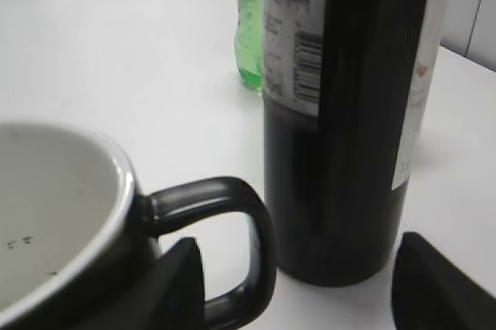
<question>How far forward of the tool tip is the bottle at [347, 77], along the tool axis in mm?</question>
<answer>59 millimetres</answer>
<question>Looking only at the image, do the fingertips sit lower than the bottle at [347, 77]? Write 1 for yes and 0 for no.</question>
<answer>1</answer>
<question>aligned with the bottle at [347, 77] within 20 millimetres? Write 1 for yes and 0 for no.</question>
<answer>0</answer>
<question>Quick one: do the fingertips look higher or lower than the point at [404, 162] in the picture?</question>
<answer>lower</answer>
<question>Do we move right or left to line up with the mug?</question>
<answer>left</answer>
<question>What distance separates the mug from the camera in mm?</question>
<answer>82 millimetres</answer>
